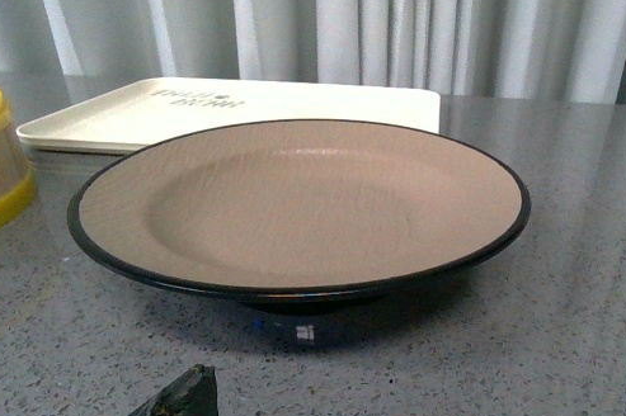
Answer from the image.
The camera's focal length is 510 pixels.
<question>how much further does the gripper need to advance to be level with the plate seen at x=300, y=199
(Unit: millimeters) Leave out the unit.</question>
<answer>214</answer>
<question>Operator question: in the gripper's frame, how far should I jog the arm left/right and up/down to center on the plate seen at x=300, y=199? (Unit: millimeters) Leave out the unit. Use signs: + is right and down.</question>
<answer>(-51, 50)</answer>
